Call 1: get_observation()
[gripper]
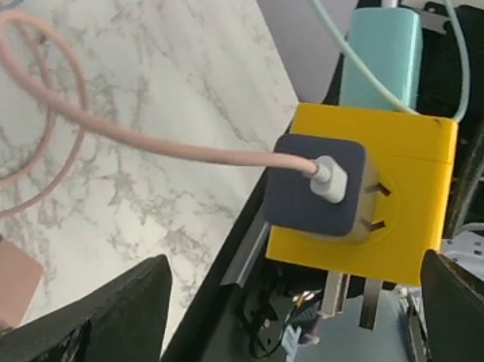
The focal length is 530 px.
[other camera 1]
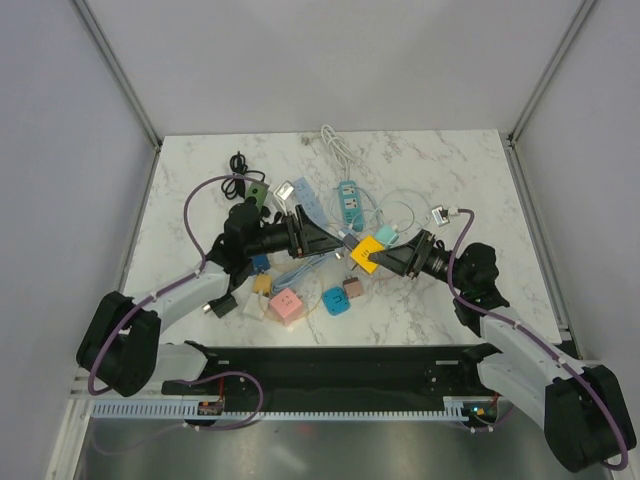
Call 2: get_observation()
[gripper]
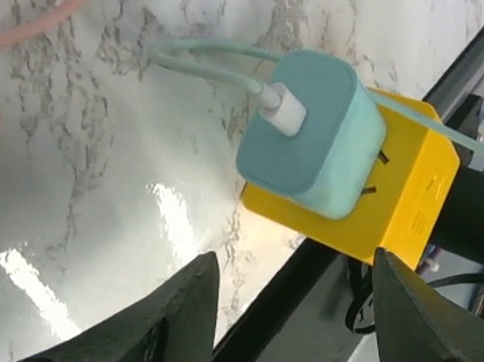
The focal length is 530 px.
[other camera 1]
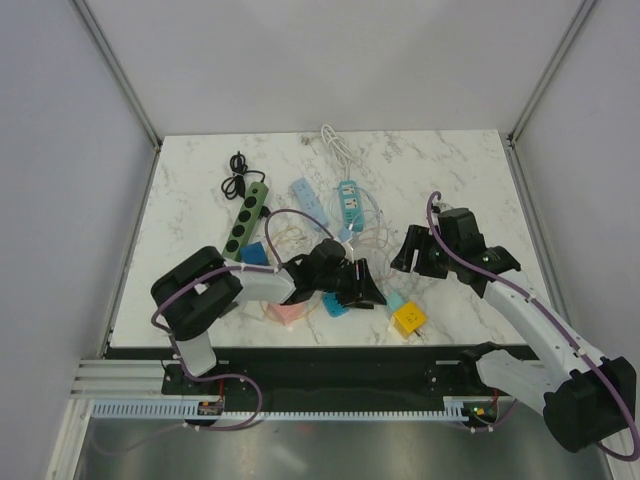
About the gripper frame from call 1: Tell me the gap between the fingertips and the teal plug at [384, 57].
roughly 9 cm
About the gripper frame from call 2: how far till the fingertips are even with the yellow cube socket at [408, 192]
Approx. 4 cm.
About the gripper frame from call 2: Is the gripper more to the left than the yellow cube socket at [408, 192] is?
Yes.
